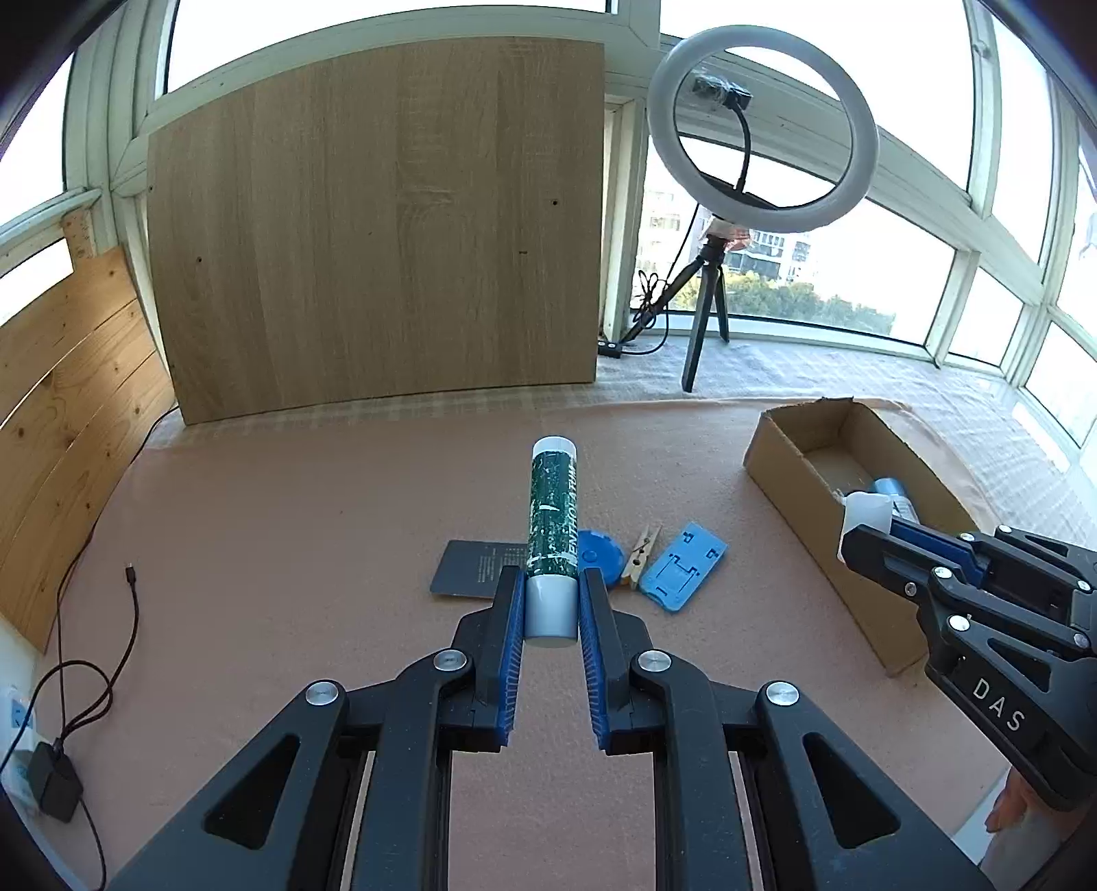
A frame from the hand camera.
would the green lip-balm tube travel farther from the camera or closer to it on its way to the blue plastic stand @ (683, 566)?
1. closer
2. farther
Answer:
2
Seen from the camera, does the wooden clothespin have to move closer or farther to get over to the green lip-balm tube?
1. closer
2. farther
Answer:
1
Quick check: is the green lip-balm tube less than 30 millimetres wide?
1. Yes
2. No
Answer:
1
